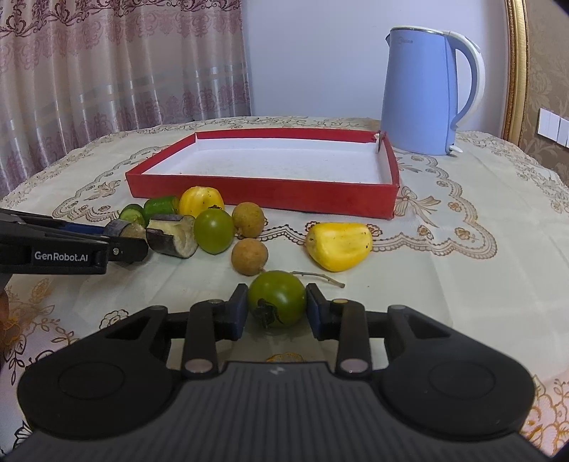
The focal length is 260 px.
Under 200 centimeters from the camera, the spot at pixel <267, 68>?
Yes

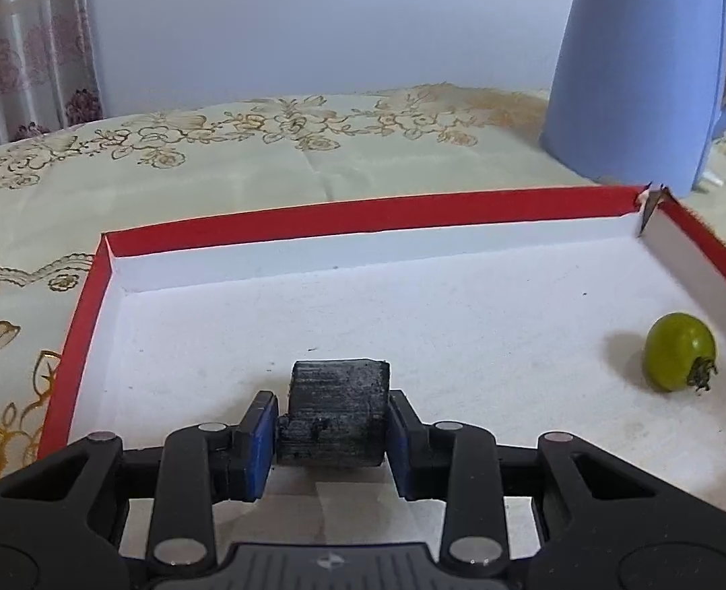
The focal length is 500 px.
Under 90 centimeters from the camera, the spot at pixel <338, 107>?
Yes

